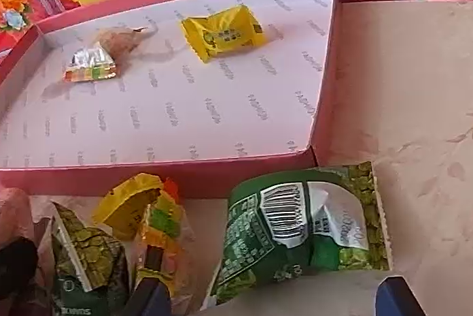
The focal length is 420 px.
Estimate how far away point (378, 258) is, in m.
0.130
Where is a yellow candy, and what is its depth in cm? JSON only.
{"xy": [234, 28], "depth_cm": 23.5}
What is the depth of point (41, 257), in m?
0.173
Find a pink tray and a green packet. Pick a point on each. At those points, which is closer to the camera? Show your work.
Pink tray: at (219, 123), depth ≈ 22.0 cm
Green packet: at (291, 225), depth ≈ 13.5 cm
Compare the depths: 13.5 < 22.0
Closer to the camera: green packet
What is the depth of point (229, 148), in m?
0.208
